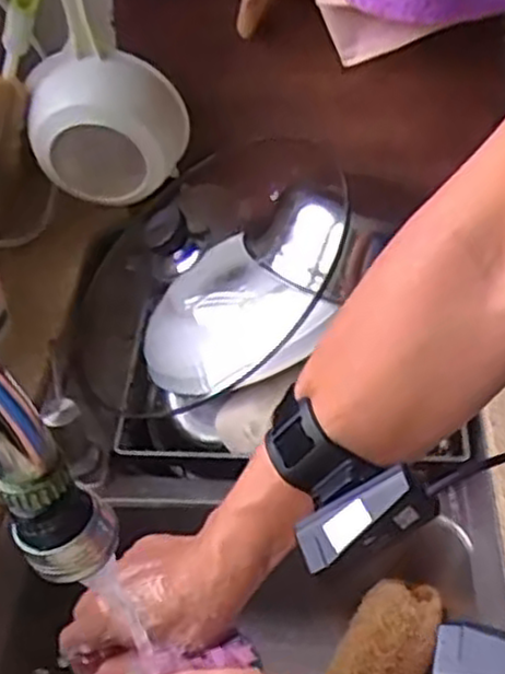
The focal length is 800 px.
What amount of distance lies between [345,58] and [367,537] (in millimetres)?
458

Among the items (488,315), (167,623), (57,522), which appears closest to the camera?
(57,522)

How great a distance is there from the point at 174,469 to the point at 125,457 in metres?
0.042

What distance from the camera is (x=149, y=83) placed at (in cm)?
73.0

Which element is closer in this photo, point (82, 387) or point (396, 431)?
point (396, 431)

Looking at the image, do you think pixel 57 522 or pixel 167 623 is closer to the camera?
pixel 57 522

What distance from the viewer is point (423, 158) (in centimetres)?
78.0

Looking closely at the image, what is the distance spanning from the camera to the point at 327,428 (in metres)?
0.397

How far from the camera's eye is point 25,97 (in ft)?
2.367

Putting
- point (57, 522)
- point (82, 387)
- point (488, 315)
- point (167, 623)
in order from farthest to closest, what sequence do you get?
point (82, 387) → point (167, 623) → point (488, 315) → point (57, 522)

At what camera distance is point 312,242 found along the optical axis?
67.7 cm

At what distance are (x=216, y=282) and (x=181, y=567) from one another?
1.190 feet

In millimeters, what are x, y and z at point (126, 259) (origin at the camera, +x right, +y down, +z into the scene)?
(-131, -78, 860)

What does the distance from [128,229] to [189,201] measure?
0.365 ft

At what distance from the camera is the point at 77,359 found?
724mm

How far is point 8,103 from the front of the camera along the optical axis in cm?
71.3

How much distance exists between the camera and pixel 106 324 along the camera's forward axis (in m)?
0.778

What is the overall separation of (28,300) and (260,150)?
27.1cm

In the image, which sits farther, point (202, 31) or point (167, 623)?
point (202, 31)

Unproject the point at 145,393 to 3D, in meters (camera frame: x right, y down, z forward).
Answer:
(-0.101, 0.055, 0.765)

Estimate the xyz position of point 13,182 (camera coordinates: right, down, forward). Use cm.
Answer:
(-21.9, -14.0, 77.4)

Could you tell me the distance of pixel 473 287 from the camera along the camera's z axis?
35.5 cm

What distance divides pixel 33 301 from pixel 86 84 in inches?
8.94
